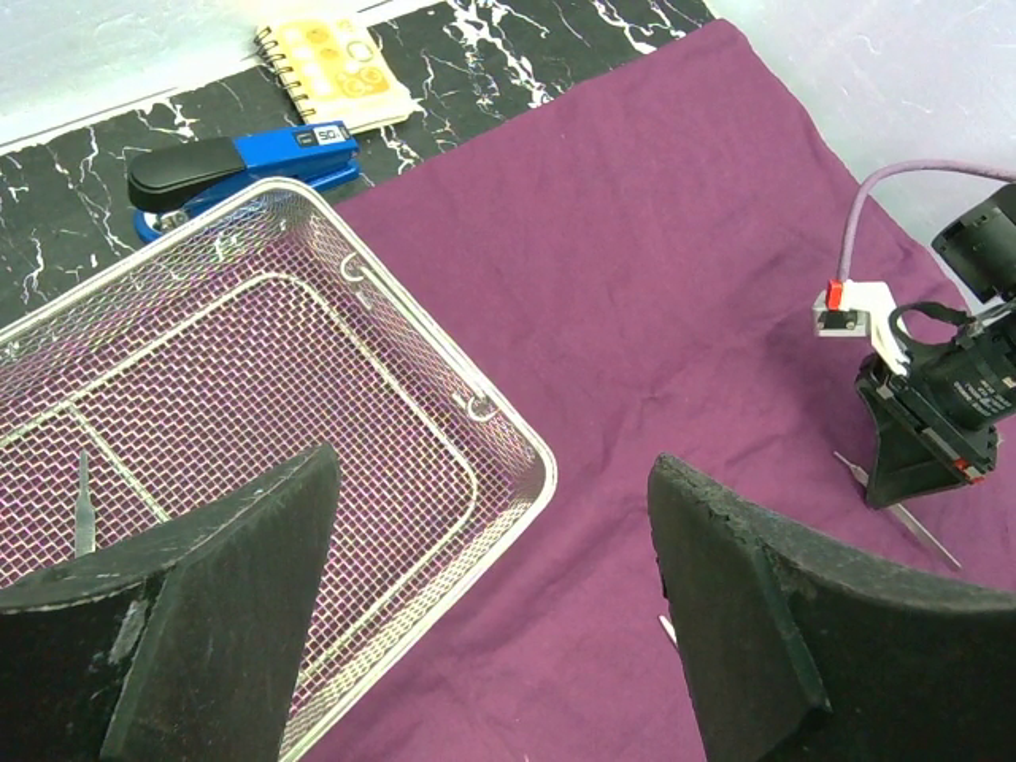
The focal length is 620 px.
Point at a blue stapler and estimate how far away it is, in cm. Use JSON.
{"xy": [181, 181], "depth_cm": 35.8}
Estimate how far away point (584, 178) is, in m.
0.508
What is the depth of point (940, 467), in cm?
43.8
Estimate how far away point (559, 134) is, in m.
0.514
